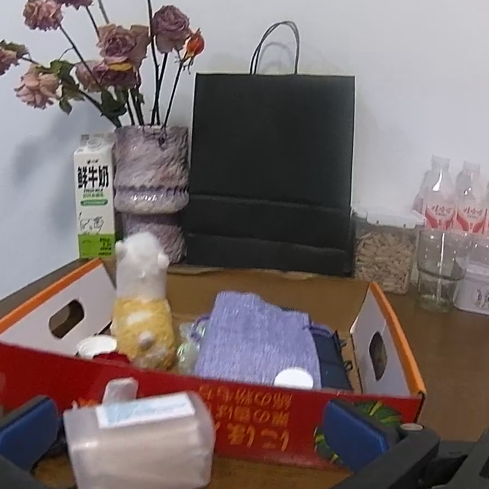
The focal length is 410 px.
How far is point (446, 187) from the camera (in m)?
0.568
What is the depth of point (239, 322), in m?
0.347
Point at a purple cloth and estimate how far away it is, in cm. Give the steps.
Location: (253, 339)
Edge pixels: (205, 332), (314, 345)
Size in pixels = √((314 - 205)² + (345 - 332)²) = 110 px
Real size ≈ 9.3 cm
Depth = focal length · real size / size in pixels = 410 · 9.3 / 110 = 34.7 cm
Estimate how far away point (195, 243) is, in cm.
66.5
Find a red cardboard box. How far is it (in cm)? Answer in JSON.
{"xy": [58, 312], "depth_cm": 40.3}
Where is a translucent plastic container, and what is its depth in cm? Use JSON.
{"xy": [146, 449], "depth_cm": 21.8}
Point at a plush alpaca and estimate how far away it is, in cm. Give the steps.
Location: (140, 317)
Edge pixels: (114, 303), (166, 299)
Size in pixels = √((166 - 114)² + (303 - 299)²) = 52 px
Real size ≈ 5.2 cm
Depth = focal length · real size / size in pixels = 410 · 5.2 / 52 = 41.0 cm
